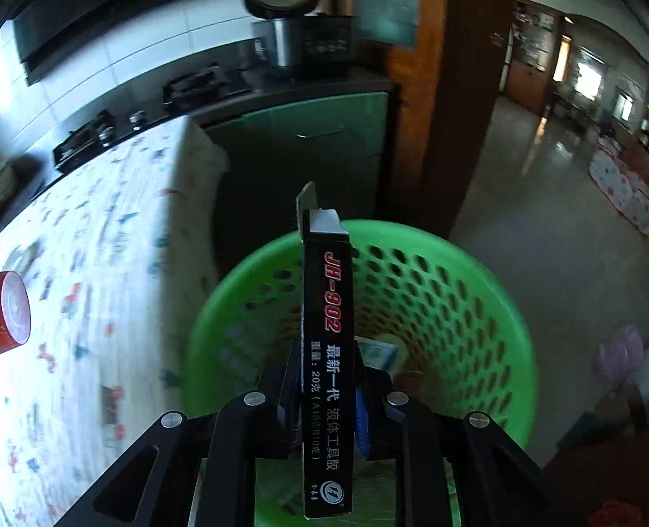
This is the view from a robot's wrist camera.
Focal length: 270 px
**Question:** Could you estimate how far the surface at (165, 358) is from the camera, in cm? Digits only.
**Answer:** 16.0

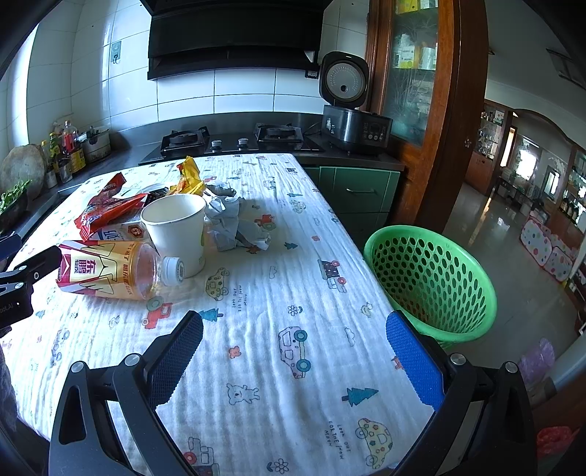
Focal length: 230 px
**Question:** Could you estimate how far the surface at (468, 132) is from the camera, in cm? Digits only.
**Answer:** 66.6

